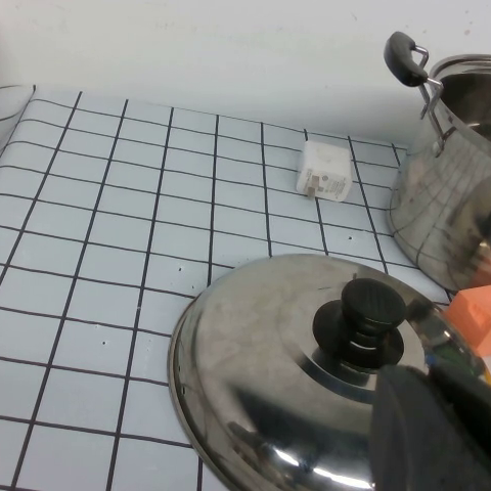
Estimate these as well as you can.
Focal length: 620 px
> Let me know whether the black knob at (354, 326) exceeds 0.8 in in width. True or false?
True.
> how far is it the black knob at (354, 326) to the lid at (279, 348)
1.8 in.
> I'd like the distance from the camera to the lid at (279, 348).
14.3 in.
